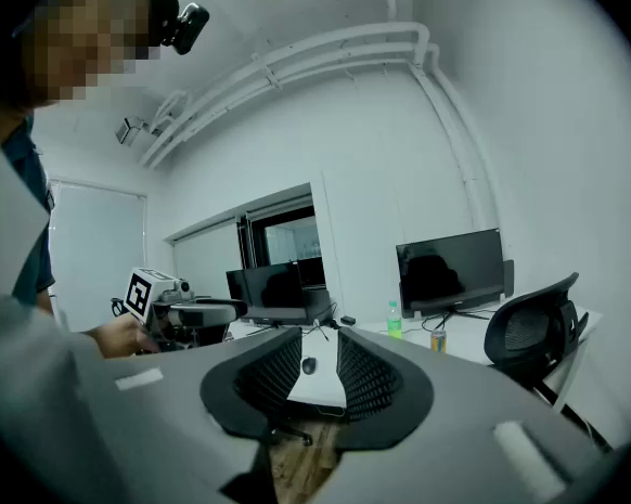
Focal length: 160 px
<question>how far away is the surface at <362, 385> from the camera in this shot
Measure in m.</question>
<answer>Measured from the camera, the surface at <362, 385> is 0.077 m away.</answer>
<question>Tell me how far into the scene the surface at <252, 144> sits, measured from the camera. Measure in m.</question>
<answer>The range from the camera to the surface at <252, 144> is 1.349 m.</answer>
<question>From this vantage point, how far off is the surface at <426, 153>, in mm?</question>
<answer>From the viewpoint of this photo, the surface at <426, 153> is 927 mm away.</answer>
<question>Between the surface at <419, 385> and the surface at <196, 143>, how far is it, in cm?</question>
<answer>The vector from the surface at <196, 143> to the surface at <419, 385> has a length of 271.4 cm.</answer>
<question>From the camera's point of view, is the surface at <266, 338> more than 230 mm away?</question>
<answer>no</answer>
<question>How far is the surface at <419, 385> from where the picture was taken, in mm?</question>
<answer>From the viewpoint of this photo, the surface at <419, 385> is 45 mm away.</answer>
